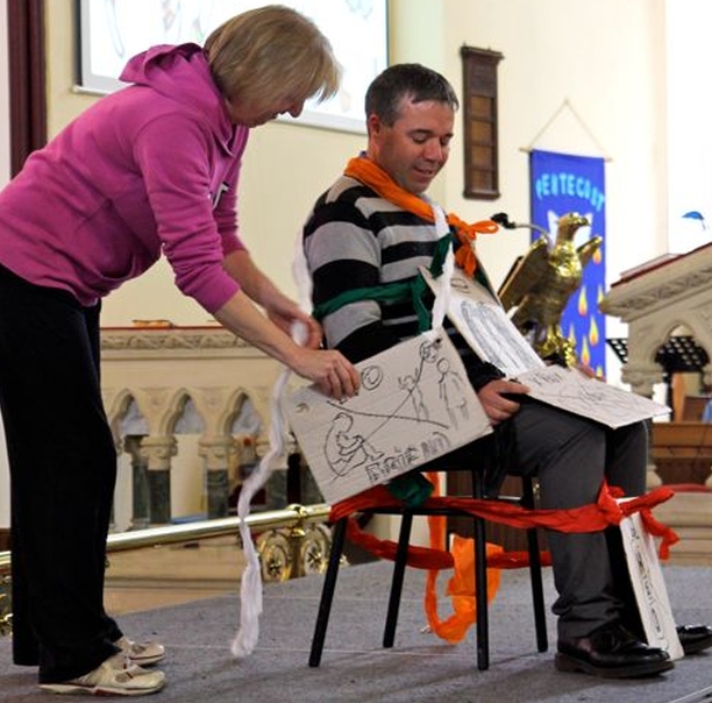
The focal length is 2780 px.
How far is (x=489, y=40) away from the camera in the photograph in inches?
670

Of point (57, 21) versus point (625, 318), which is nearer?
point (625, 318)

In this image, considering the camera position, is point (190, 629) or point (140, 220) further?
point (190, 629)

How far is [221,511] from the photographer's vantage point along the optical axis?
32.2 ft

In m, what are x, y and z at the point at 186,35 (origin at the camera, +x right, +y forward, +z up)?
(-0.83, 13.54, 1.54)

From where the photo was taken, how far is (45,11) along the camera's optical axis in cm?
1219

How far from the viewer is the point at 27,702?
4.70 m

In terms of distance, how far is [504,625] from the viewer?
6.08m

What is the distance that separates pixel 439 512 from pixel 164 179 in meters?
0.98

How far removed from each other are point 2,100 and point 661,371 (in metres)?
3.10

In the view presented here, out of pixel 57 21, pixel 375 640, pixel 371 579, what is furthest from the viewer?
pixel 57 21

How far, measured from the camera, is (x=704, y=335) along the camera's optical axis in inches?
342

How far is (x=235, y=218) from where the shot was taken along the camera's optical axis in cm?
520

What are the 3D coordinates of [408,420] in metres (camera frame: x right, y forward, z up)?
(0.09, 4.89, -0.12)

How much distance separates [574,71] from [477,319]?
13.6 metres

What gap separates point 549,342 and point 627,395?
3.83m

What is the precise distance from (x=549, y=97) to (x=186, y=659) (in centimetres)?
1294

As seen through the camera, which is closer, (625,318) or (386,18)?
(625,318)

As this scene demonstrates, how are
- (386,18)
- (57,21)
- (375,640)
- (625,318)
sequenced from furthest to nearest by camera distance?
(386,18)
(57,21)
(625,318)
(375,640)

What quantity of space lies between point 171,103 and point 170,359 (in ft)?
18.8

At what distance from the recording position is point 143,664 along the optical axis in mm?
5065

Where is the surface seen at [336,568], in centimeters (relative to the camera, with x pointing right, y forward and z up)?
(-4, 527, -41)

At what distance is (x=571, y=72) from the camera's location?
60.7ft
